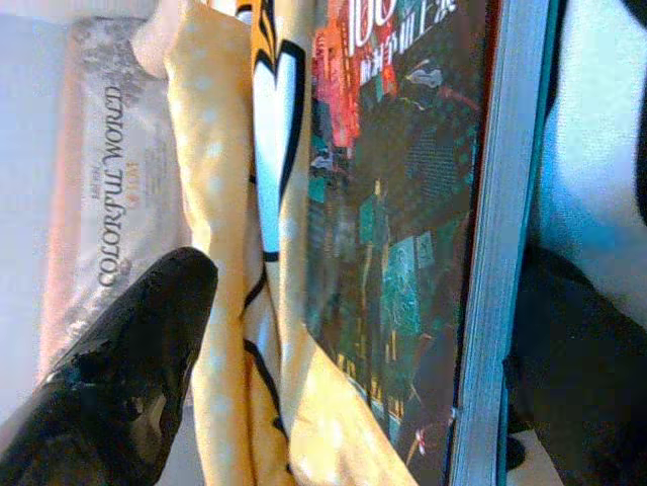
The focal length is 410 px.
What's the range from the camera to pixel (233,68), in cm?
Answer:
Estimated at 27.5 centimetres.
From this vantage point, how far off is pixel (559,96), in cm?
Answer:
Roughly 8.0 centimetres.
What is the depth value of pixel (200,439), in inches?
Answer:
8.6 inches.
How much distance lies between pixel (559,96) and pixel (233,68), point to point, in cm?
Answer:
Estimated: 23.9 centimetres.
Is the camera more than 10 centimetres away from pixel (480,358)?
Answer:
nope
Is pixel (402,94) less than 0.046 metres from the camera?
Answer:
nope
